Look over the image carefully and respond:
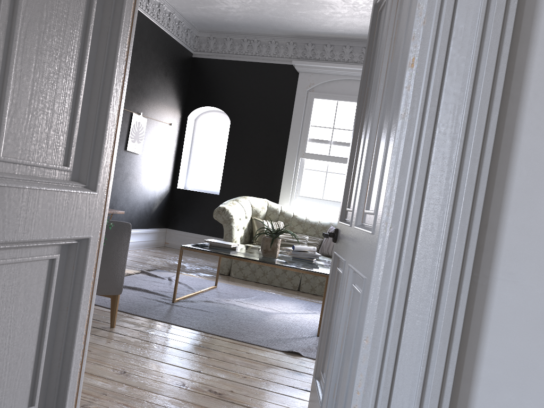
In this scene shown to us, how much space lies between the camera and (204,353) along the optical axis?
130 inches

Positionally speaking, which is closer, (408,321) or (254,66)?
(408,321)

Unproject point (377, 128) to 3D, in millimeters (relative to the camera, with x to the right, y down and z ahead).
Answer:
(445, -357, 1986)

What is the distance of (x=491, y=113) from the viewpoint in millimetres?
789

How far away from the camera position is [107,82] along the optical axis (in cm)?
171

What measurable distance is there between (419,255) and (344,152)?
22.9 ft

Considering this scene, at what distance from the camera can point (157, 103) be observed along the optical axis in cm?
763

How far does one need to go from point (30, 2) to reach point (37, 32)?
3.3 inches

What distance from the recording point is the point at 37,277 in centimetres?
157

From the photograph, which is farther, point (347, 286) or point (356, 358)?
point (347, 286)

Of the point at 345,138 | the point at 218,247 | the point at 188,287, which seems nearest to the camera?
the point at 218,247

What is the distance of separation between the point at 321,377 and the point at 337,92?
238 inches

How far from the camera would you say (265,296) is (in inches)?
217

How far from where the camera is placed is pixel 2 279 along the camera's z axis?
1.43 metres

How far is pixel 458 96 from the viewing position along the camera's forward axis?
0.81 metres

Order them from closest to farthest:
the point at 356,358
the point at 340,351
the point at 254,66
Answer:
the point at 356,358, the point at 340,351, the point at 254,66

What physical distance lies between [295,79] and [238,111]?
112 cm

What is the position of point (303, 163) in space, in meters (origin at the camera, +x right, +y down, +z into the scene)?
(0.53, -0.84, 7.88)

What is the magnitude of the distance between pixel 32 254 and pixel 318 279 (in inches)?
192

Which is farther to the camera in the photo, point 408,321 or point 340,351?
point 340,351

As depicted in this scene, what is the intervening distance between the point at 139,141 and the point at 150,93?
30.8 inches

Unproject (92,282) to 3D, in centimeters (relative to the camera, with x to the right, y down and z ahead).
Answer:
(-69, 26, 179)

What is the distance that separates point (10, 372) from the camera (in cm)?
152
